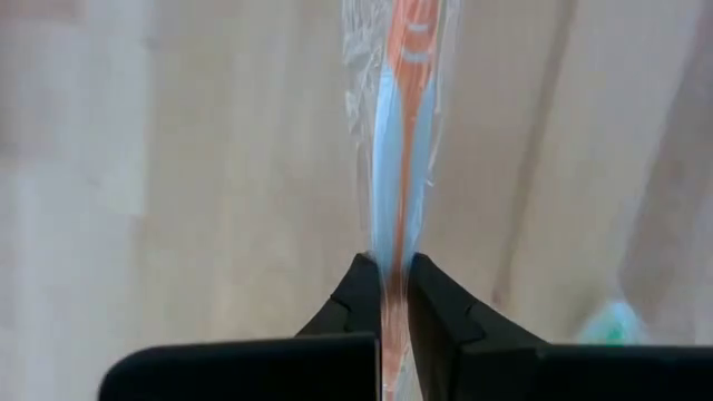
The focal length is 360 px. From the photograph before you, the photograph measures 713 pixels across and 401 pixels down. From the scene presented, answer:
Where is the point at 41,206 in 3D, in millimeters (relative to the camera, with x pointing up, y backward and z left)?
(-2, -222, 198)

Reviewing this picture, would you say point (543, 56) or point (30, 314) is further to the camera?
point (30, 314)

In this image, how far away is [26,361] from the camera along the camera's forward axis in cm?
25.1

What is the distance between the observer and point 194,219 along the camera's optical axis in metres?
0.197

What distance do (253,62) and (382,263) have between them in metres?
0.126

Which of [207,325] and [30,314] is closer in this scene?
[207,325]

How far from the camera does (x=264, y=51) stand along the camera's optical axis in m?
0.170

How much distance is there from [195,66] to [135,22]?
1.62 inches

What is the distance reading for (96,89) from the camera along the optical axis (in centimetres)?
19.7

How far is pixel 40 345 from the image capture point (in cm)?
24.5

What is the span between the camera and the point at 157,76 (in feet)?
0.611

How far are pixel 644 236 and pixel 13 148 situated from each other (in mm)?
339

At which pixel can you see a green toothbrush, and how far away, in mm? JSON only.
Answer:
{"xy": [607, 323], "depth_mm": 156}

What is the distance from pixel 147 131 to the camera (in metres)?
0.194

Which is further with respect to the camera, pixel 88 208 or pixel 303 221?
pixel 88 208

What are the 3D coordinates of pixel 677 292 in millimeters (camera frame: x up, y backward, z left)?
(-36, -147, -131)

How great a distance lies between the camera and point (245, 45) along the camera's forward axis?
17.2 centimetres

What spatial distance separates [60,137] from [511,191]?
0.815 ft
